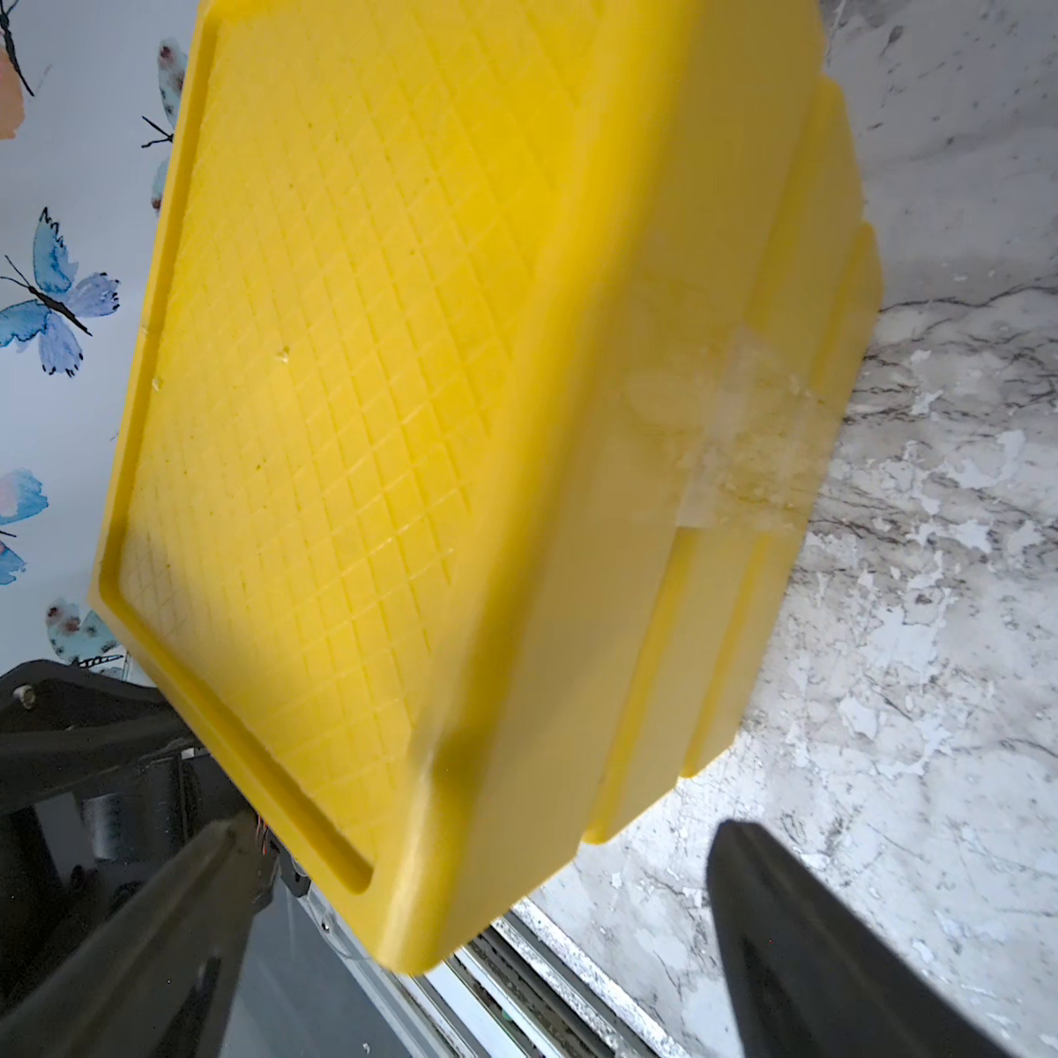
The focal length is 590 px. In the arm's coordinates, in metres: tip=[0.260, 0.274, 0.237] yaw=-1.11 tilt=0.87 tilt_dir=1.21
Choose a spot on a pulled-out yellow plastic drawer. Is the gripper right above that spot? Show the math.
Pulled-out yellow plastic drawer: at (510, 306)
Spot straight below the gripper: (780, 702)
Error right in the picture ≈ 0.003 m
Error up in the picture ≈ 0.091 m
Picture right, in the arm's axes = (cos(yaw), sin(yaw)) = (cos(-1.11), sin(-1.11)) = (0.445, -0.896)
Picture up, in the arm's axes = (-sin(yaw), cos(yaw)) = (0.896, 0.445)
Move = error right × picture right + error up × picture up = 0.003 × (0.445, -0.896) + 0.091 × (0.896, 0.445) = (0.083, 0.038) m
Target = tip + move = (0.260, 0.274) + (0.083, 0.038) = (0.343, 0.312) m
Length of the move = √(0.083² + 0.038²) = 0.091 m
Lined up (within 0.02 m)? 0.091 ≥ 0.02, so no
